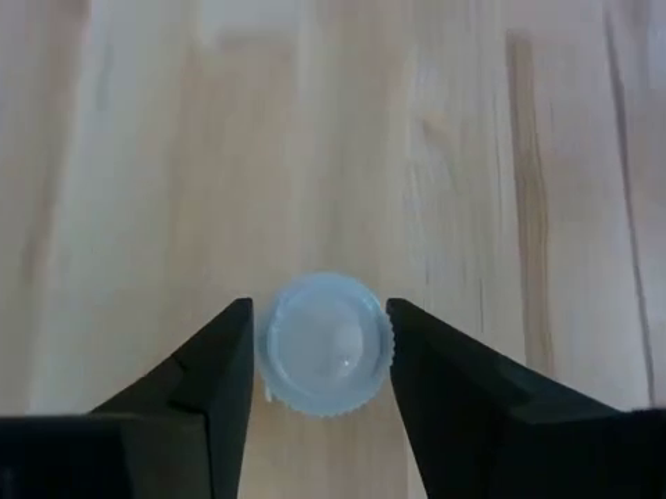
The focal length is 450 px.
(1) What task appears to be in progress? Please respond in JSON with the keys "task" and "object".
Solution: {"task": "grasping or holding an object between the gripper's fingers", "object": "round, whitish item with a ridged edge, resembling a bottle cap"}
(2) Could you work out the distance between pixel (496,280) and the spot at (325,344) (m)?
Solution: 0.096
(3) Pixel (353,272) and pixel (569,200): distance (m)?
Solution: 0.090
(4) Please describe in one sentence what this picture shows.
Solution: The picture shows a round, pale object with a ridged rim positioned between two dark gripper fingers, above a light wooden surface.
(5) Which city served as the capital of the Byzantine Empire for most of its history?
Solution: Constantinople
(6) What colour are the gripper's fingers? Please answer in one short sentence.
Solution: The gripper's fingers are black.
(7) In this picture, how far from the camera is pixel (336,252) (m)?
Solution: 0.171
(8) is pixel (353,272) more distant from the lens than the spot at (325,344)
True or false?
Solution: true
